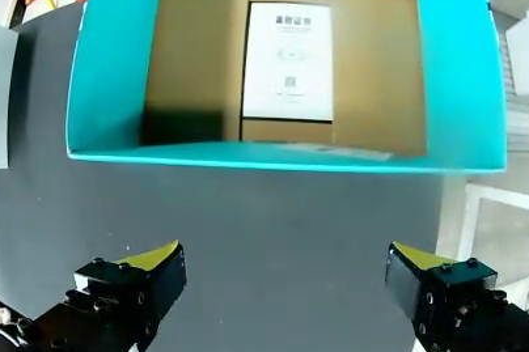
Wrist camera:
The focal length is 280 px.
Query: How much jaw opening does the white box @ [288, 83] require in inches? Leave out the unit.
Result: 4.4
